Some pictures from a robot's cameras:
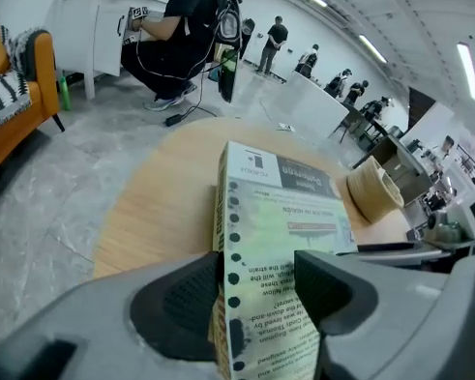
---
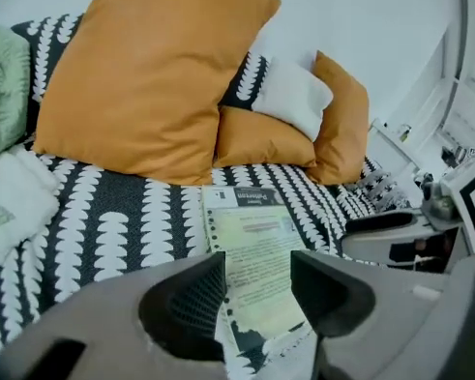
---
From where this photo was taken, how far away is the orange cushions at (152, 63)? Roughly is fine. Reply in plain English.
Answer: It's about 15 cm away.
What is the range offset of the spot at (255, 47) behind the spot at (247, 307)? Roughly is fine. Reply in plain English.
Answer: 16 cm farther.
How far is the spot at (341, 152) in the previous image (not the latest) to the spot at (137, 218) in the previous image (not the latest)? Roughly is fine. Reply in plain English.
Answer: approx 263 cm
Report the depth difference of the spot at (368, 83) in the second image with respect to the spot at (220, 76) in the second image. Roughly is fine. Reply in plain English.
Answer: About 28 cm further away.
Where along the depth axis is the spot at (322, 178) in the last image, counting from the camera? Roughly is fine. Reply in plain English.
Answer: The camera is 48 cm from the spot at (322, 178) in the last image.
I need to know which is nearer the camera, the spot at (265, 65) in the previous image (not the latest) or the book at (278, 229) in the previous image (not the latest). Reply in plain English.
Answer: the book at (278, 229) in the previous image (not the latest)
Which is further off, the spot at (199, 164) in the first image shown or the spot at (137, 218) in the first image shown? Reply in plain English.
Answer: I think the spot at (199, 164) in the first image shown.
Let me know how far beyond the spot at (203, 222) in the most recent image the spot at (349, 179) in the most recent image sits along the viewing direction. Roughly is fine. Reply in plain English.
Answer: by 28 cm
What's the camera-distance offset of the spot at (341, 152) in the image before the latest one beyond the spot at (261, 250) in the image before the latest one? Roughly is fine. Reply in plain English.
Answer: Approximately 186 cm.
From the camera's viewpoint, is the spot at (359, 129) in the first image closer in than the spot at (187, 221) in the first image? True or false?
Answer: False
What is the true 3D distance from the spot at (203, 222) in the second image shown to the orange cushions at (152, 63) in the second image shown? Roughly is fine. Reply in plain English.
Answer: approx 26 cm
